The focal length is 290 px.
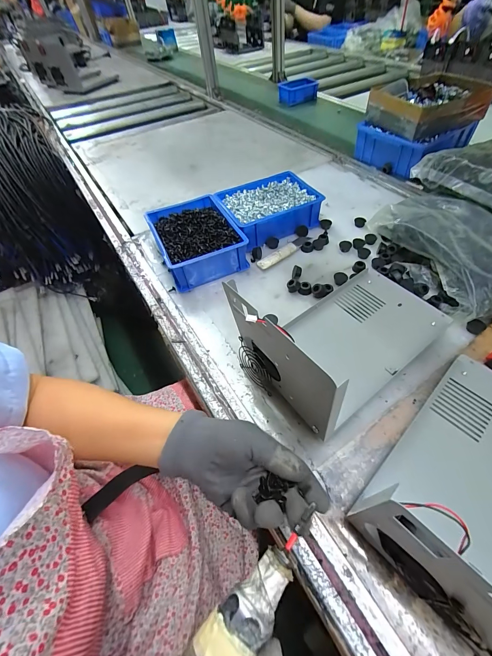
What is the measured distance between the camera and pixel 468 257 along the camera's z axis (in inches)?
16.28

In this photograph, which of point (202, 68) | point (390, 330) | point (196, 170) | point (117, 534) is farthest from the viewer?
point (202, 68)

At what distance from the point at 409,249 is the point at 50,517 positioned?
579 millimetres

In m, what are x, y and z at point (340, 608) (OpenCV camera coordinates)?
(0.088, 0.255, 0.261)

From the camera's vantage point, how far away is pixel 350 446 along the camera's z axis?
1.119 ft

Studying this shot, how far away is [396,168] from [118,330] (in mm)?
1335

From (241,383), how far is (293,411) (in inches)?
3.29

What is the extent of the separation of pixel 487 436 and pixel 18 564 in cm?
43.7

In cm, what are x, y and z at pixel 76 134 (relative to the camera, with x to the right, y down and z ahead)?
(-60.5, -70.3, 109.5)

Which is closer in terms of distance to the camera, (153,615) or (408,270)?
(153,615)

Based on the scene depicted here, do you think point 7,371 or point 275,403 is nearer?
point 7,371

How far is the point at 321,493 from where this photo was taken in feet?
0.860

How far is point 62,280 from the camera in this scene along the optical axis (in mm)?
1117

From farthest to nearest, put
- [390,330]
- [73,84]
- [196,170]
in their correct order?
[73,84] → [196,170] → [390,330]

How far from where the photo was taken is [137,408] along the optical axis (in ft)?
1.064

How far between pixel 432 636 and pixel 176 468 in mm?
267

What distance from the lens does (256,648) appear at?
0.190 meters

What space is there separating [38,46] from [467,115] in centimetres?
155.1

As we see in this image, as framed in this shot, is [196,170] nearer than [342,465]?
No

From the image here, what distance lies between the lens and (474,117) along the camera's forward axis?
658 mm

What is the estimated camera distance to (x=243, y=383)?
1.351 ft

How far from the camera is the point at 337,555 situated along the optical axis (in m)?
0.284

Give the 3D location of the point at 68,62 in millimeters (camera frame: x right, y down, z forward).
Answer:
(-724, -1098, 1245)
